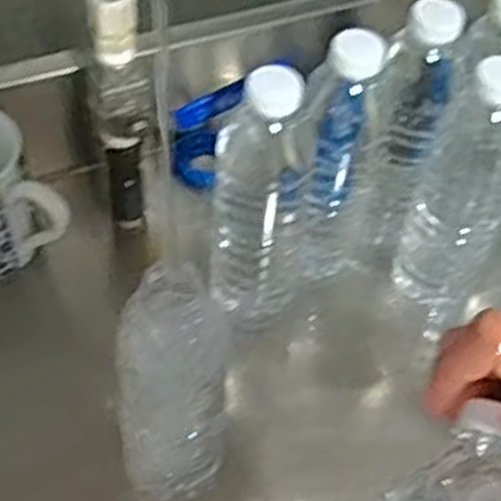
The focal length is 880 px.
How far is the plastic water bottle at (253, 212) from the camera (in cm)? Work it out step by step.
Edge pixels: (266, 65), (249, 330)
Actual size ≈ 17.6 cm
Apparent size = √((266 − 249)² + (330 − 65)²) = 266 px
Depth = focal length × actual size / apparent size = 880 × 17.6 / 266 = 58.2 cm
